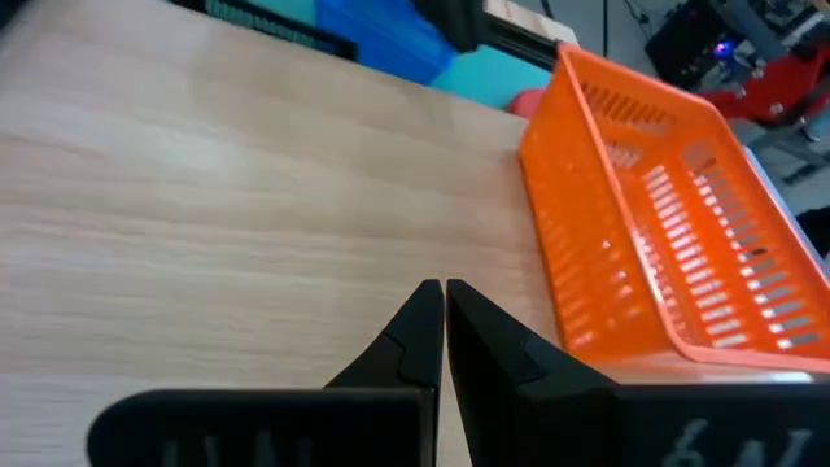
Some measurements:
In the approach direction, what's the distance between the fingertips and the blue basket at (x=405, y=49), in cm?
36.4 centimeters
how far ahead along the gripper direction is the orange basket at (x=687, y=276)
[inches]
4.5 inches
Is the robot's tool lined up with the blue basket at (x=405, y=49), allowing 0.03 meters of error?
no
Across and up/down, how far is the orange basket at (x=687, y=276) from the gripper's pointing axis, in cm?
right by 14.1 centimeters, down by 4.9 centimeters
